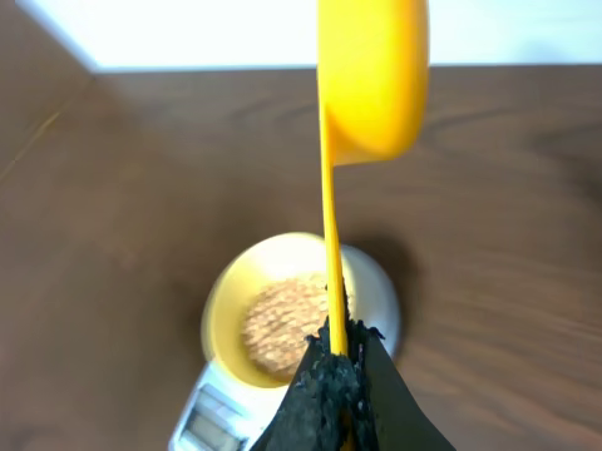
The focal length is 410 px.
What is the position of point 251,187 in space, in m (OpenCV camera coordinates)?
(-0.060, -0.047, 0.506)

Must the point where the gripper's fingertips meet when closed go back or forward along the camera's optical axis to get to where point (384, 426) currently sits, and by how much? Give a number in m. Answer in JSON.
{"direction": "back", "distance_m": 0.037}

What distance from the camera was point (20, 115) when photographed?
837 millimetres

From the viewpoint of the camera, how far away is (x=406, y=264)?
1.180ft

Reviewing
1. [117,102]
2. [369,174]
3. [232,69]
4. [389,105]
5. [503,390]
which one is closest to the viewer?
[389,105]

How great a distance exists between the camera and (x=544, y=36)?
371 mm

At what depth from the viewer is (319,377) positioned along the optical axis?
7.7cm

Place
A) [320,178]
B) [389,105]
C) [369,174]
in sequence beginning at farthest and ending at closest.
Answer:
[320,178] → [369,174] → [389,105]

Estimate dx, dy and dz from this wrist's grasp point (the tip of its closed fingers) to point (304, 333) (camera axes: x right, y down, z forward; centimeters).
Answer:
(-0.4, 4.9, 22.0)

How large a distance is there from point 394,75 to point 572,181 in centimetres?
30.8

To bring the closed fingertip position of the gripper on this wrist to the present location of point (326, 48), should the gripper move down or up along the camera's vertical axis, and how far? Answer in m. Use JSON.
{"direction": "up", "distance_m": 0.078}

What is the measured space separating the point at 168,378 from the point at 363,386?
15.55 inches

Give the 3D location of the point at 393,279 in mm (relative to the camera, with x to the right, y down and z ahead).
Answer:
(83, 49, 359)

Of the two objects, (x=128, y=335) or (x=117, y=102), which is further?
(x=117, y=102)

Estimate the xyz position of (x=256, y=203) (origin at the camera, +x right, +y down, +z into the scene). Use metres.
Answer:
(-0.052, -0.026, 0.487)

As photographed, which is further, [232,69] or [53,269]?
[232,69]

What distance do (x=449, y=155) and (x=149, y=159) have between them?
45.1 centimetres

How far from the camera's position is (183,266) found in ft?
1.606

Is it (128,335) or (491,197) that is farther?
(128,335)

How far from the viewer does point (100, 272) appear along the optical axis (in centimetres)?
55.2

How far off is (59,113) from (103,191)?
0.356 metres

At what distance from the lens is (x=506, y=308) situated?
303mm

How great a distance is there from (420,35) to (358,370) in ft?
0.270

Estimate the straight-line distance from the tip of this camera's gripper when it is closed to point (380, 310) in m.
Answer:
0.228

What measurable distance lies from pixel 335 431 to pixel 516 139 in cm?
38.7

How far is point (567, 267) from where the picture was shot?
29.8 cm

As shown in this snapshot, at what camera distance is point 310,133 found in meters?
0.507
